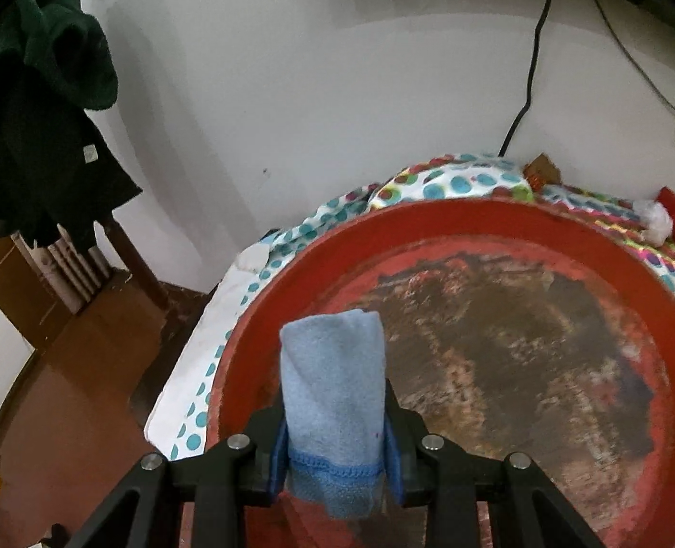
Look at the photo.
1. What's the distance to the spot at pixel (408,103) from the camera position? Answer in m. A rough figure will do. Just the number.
0.37
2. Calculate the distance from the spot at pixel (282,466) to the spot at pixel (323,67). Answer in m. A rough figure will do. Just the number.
0.49
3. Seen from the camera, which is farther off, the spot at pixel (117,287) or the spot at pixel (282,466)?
spot at pixel (117,287)
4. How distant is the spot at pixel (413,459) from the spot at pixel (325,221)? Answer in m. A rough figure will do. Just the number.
0.47
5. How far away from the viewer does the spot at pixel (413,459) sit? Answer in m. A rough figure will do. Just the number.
0.07
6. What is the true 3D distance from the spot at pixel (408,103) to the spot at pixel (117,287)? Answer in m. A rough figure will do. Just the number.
2.32
